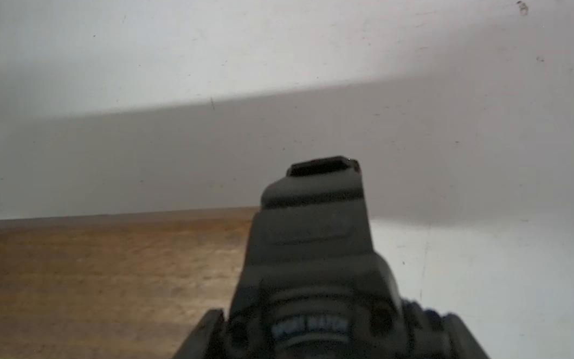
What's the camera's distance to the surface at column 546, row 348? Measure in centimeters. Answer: 15.6 centimeters
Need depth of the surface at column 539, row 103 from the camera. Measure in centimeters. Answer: 16.3 centimeters
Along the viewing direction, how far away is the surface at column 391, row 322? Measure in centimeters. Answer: 7.3 centimeters
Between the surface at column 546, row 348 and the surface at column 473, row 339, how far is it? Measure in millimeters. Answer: 119 millimeters
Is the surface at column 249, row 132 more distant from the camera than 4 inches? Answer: yes
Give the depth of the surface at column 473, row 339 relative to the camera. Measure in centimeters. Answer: 7.3 centimeters
